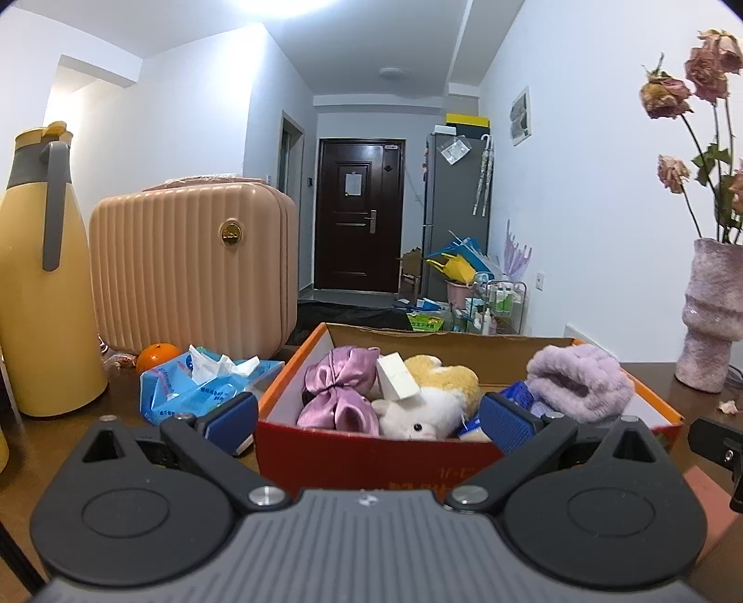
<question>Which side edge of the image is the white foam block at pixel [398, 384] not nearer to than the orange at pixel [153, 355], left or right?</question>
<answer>left</answer>
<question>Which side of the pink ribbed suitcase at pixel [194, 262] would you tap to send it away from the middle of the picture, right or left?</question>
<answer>right</answer>
